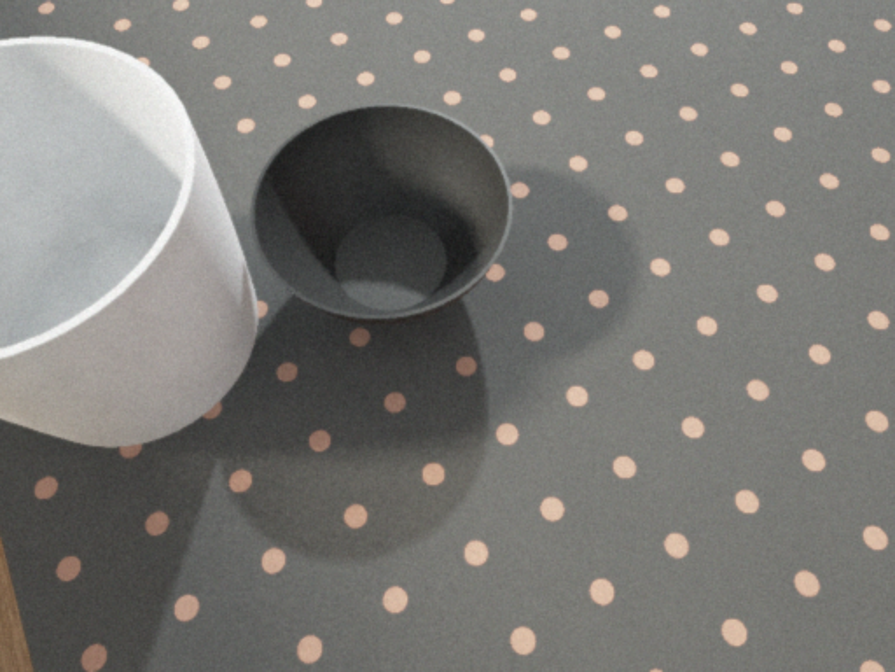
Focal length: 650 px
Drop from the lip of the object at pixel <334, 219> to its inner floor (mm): 45
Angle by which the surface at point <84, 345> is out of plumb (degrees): 1
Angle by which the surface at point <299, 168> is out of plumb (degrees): 24
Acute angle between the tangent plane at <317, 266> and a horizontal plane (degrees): 53
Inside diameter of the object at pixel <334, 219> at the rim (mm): 103
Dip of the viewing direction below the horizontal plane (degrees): 65
